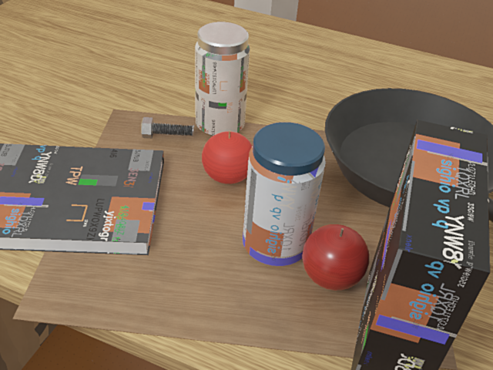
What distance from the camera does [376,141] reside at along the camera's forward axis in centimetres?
79.4

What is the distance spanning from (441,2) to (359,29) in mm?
710

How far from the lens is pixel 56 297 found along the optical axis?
0.573 m

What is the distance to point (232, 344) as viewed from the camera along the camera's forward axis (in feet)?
1.787

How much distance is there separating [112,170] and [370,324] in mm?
380

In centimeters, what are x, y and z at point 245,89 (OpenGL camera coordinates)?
(-0.2, 12.7, -75.5)

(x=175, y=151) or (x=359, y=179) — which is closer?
(x=359, y=179)

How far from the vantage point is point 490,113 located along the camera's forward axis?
0.873 meters

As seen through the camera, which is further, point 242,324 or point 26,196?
point 26,196

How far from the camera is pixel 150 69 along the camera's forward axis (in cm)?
91.2

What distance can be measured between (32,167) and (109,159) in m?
0.091

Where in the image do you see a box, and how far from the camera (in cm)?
(427, 253), 37.0 cm

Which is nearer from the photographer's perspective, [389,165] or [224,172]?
[224,172]

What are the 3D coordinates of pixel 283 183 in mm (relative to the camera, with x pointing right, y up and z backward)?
(35, 1, -534)

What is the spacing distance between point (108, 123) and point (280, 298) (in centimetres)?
37.0

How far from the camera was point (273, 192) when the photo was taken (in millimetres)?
544

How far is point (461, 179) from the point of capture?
1.408 feet

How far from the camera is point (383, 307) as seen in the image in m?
0.413
